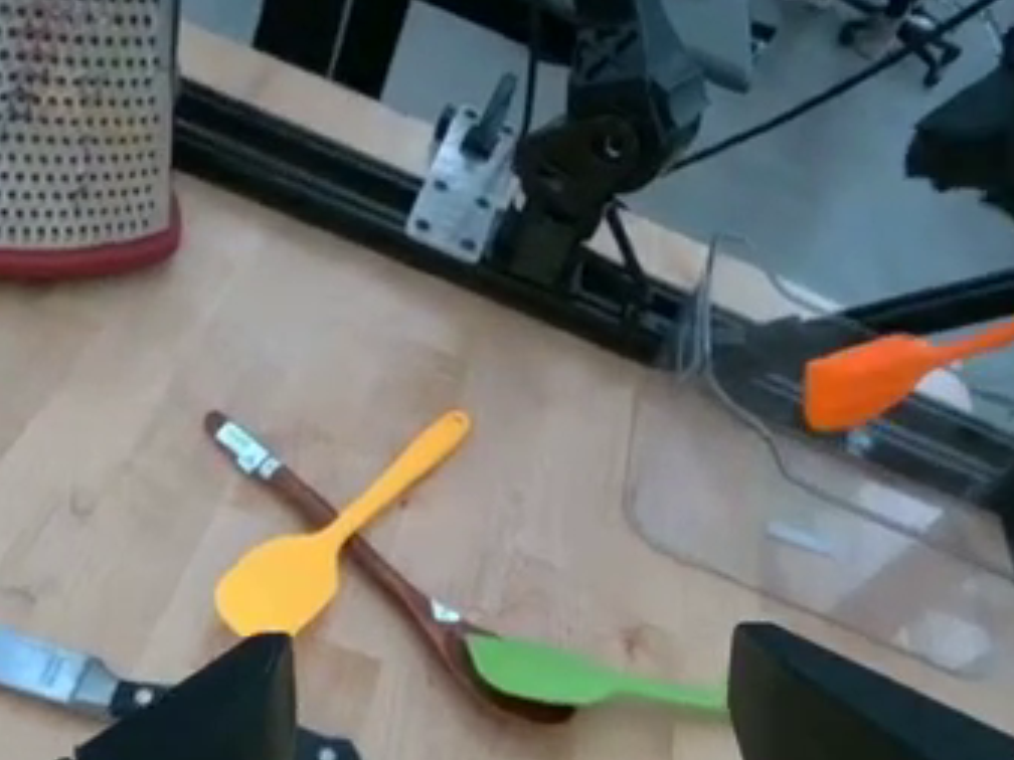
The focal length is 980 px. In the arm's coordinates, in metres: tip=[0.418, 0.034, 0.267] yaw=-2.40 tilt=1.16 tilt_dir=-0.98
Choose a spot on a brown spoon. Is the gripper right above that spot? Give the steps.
Brown spoon: pixel (445, 628)
Where the gripper would land: below the picture
Error right in the picture ≈ 0.087 m
Error up in the picture ≈ 0.203 m
Picture right, in the arm's axes = (cos(yaw), sin(yaw)) = (cos(-2.40), sin(-2.40)) = (-0.737, -0.675)
Picture up, in the arm's axes = (-sin(yaw), cos(yaw)) = (0.675, -0.737)
Move = error right × picture right + error up × picture up = 0.087 × (-0.737, -0.675) + 0.203 × (0.675, -0.737) = (0.073, -0.208) m
Target = tip + move = (0.418, 0.034) + (0.073, -0.208) = (0.491, -0.174) m
Length of the move = √(0.073² + (-0.208)²) = 0.220 m
Lined up (within 0.02 m)? 0.220 ≥ 0.02, so no
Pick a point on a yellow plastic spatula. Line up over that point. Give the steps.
Yellow plastic spatula: pixel (276, 586)
Where the gripper would land: below the picture
Error right in the picture ≈ 0.008 m
Error up in the picture ≈ 0.195 m
Picture right, in the arm's axes = (cos(yaw), sin(yaw)) = (cos(-2.40), sin(-2.40)) = (-0.737, -0.675)
Picture up, in the arm's axes = (-sin(yaw), cos(yaw)) = (0.675, -0.737)
Move = error right × picture right + error up × picture up = 0.008 × (-0.737, -0.675) + 0.195 × (0.675, -0.737) = (0.126, -0.149) m
Target = tip + move = (0.418, 0.034) + (0.126, -0.149) = (0.544, -0.115) m
Length of the move = √(0.126² + (-0.149)²) = 0.195 m
Already lined up (within 0.02 m)? 0.195 ≥ 0.02, so no
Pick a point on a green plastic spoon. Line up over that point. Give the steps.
Green plastic spoon: pixel (532, 671)
Where the gripper would land: below the picture
Error right in the picture ≈ 0.122 m
Error up in the picture ≈ 0.179 m
Picture right, in the arm's axes = (cos(yaw), sin(yaw)) = (cos(-2.40), sin(-2.40)) = (-0.737, -0.675)
Picture up, in the arm's axes = (-sin(yaw), cos(yaw)) = (0.675, -0.737)
Move = error right × picture right + error up × picture up = 0.122 × (-0.737, -0.675) + 0.179 × (0.675, -0.737) = (0.031, -0.214) m
Target = tip + move = (0.418, 0.034) + (0.031, -0.214) = (0.449, -0.180) m
Length of the move = √(0.031² + (-0.214)²) = 0.216 m
Already lined up (within 0.02 m)? 0.216 ≥ 0.02, so no
